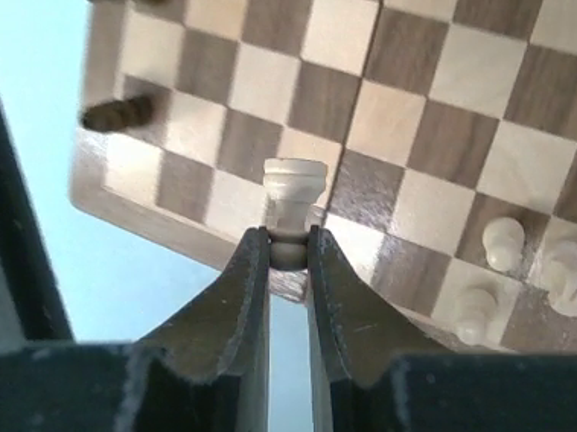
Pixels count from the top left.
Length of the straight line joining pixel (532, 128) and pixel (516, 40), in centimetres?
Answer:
~3.4cm
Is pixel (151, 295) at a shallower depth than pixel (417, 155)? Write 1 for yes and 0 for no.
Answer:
0
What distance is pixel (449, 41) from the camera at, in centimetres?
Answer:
~22.6cm
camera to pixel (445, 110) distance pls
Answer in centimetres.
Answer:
~23.4cm
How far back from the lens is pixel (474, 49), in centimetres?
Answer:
~22.3cm
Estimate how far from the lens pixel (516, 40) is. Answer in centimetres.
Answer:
~21.7cm
